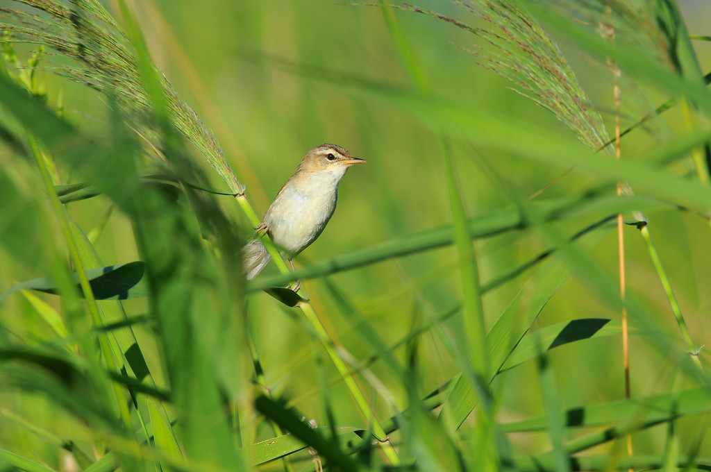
Is the green grass blade at (516, 323) in excess of 1 m from the lens?
Answer: no
Could you figure out which of the curved grass leaf at (474, 228) and point (233, 314) is farther away?
Answer: I think the curved grass leaf at (474, 228).
Camera-to-point (66, 146) range (m)?
Answer: 0.409 m.
Checking: how far is point (197, 316) from my camera right now (m)?
Answer: Roughly 0.410 m from the viewpoint.
how far away is point (171, 230) from the camera in this shot
I need it in m.
Answer: About 0.411 m.
Determine the distance from point (197, 316) to the green grass blade at (516, 323). I need it in m.
Answer: approx 0.188 m
